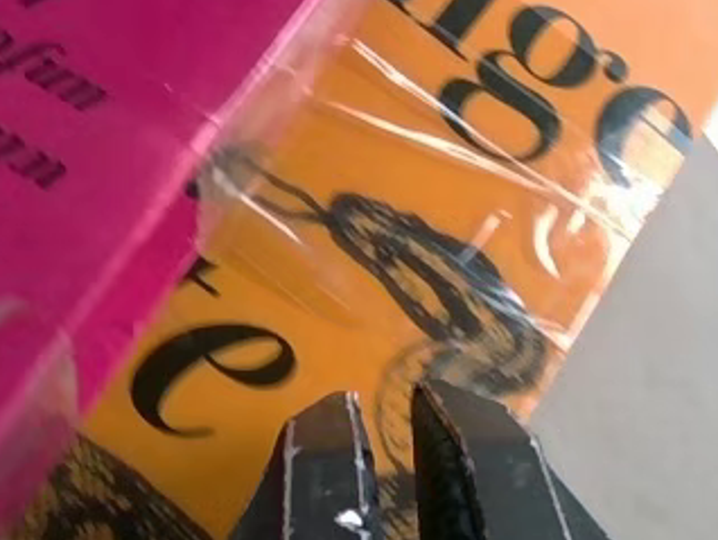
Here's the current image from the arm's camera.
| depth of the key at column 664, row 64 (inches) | not in frame |
| straight-line distance the point at column 57, row 177 to the orange book at column 495, row 206 (inches) | 2.5 |
